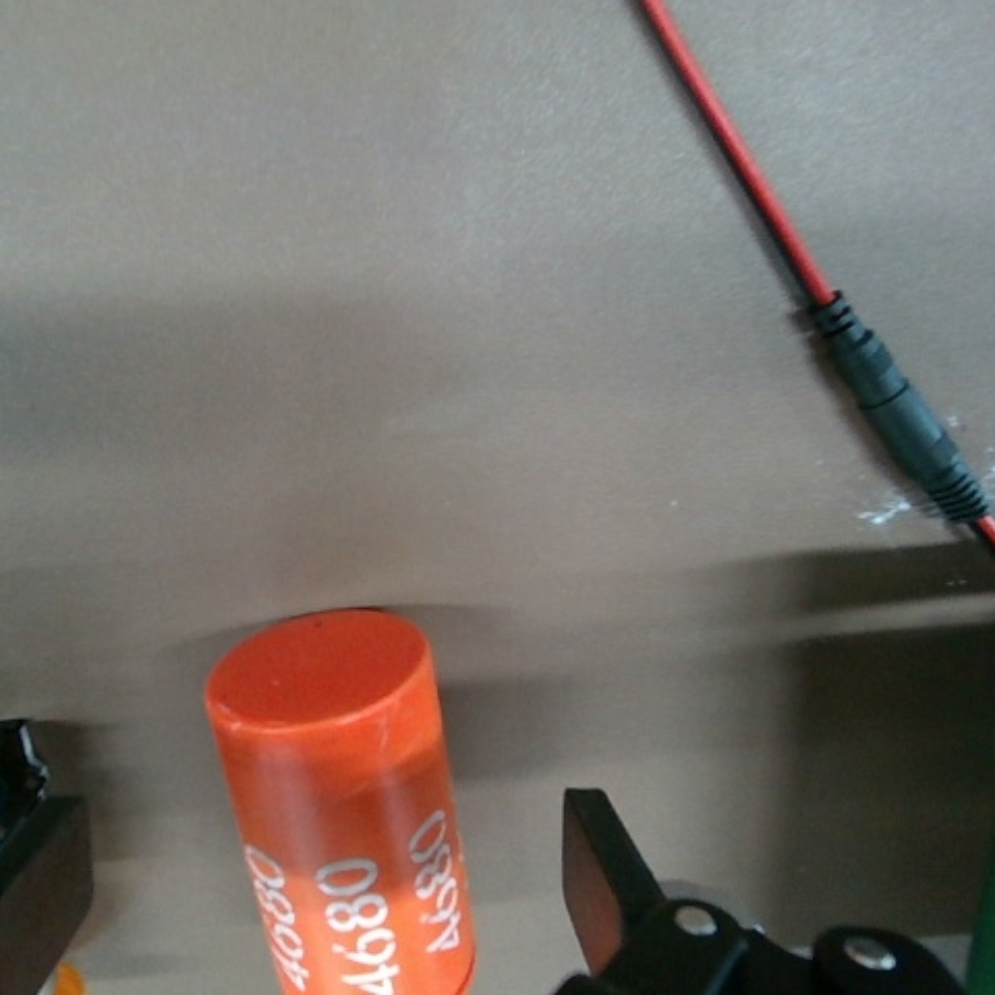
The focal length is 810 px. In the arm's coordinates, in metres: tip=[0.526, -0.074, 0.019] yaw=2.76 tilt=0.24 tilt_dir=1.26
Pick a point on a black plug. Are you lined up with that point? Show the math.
Black plug: at (894, 405)
Going straight down, the gripper lands at: (331, 810)
Offset right in the picture: about 0.118 m
Offset up in the picture: about 0.077 m
Picture right, in the arm's axes = (cos(yaw), sin(yaw)) = (cos(2.76), sin(2.76)) = (-0.928, 0.372)
Picture up, in the arm's axes = (-sin(yaw), cos(yaw)) = (-0.372, -0.928)
Move = offset right * picture right + offset up * picture up = 0.118 * (-0.928, 0.372) + 0.077 * (-0.372, -0.928) = (-0.138, -0.028) m
Goal = tip + move = (0.526, -0.074) + (-0.138, -0.028) = (0.388, -0.102) m
Length of the move = sqrt((-0.138)^2 + (-0.028)^2) = 0.141 m
Lined up (within 0.02 m)? 0.141 >= 0.02, so no
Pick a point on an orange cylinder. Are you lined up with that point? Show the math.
Orange cylinder: at (334, 811)
Going straight down, the gripper lands at: (331, 810)
Offset right in the picture: about 0.001 m
Offset up in the picture: about 0.012 m
Picture right, in the arm's axes = (cos(yaw), sin(yaw)) = (cos(2.76), sin(2.76)) = (-0.928, 0.372)
Picture up, in the arm's axes = (-sin(yaw), cos(yaw)) = (-0.372, -0.928)
Move = offset right * picture right + offset up * picture up = 0.001 * (-0.928, 0.372) + 0.012 * (-0.372, -0.928) = (-0.005, -0.011) m
Goal = tip + move = (0.526, -0.074) + (-0.005, -0.011) = (0.521, -0.085) m
Length of the move = sqrt((-0.005)^2 + (-0.011)^2) = 0.012 m
Lined up (within 0.02 m)? 0.012 < 0.02, so yes
